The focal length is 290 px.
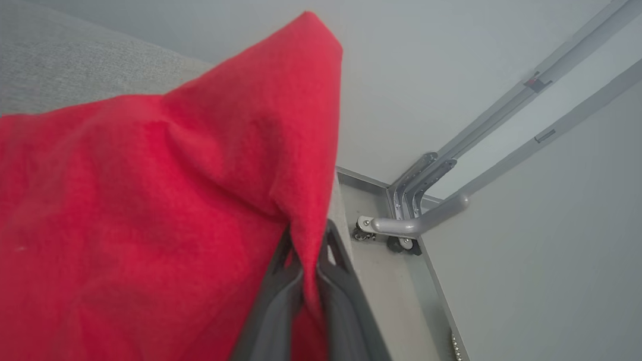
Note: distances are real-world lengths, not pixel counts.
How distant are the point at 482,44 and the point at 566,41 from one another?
0.522ft

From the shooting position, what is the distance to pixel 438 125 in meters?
0.735

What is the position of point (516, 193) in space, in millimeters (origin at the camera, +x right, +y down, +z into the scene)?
(377, 25, 577)

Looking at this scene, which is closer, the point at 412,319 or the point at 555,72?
the point at 555,72

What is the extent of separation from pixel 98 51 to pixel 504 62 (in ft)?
2.238

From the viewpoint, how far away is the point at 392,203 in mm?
886

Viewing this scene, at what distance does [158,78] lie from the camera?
0.925ft

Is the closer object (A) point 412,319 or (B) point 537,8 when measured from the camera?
(B) point 537,8

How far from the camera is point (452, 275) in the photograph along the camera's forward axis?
0.686m

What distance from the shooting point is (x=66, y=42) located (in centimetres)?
25.1

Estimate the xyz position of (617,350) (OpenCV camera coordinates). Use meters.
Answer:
(0.431, 0.244, 0.402)

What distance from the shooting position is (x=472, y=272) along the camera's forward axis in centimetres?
63.9

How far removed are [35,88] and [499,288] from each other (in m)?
0.730

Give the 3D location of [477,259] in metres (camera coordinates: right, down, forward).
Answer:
(0.336, 0.171, 0.631)

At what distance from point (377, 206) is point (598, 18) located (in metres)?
0.598

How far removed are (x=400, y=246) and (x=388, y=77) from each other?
1.403ft

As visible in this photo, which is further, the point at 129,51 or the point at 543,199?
the point at 543,199

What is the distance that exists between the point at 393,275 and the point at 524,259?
30.2 centimetres

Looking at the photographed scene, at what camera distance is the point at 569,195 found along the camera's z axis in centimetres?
49.9

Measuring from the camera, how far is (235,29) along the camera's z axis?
0.533 m

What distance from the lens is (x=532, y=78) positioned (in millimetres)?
622

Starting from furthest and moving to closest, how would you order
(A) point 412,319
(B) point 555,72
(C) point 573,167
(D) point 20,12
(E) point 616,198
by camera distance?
(A) point 412,319, (B) point 555,72, (C) point 573,167, (E) point 616,198, (D) point 20,12

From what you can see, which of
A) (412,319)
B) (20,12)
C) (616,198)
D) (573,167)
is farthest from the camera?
(412,319)
